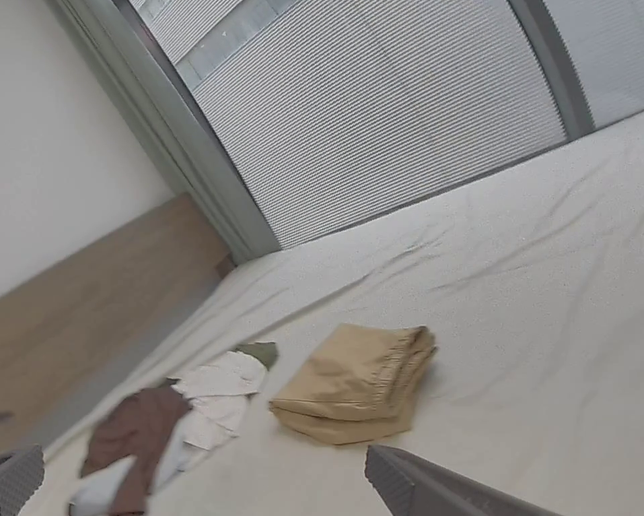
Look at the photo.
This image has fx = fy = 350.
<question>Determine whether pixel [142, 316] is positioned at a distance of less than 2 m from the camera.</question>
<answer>Yes</answer>
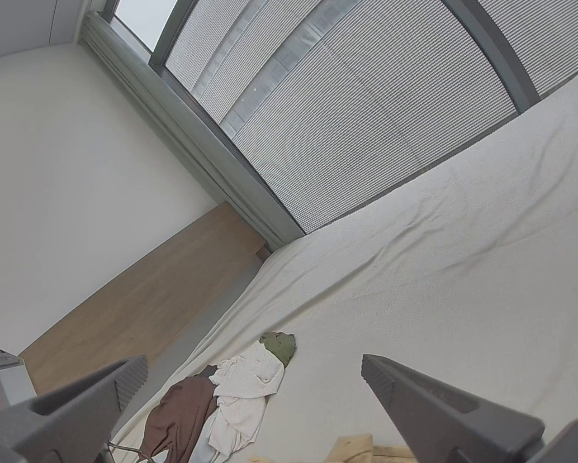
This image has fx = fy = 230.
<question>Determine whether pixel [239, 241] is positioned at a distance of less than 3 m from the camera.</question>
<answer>Yes</answer>
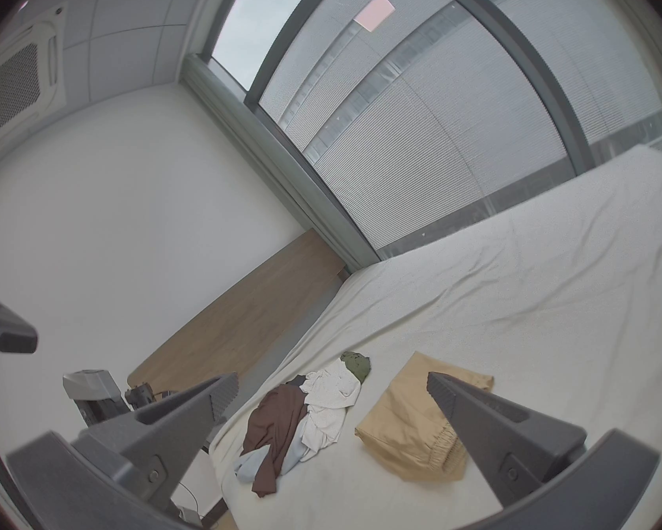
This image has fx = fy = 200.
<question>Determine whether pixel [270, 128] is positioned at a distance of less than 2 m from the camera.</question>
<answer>Yes</answer>
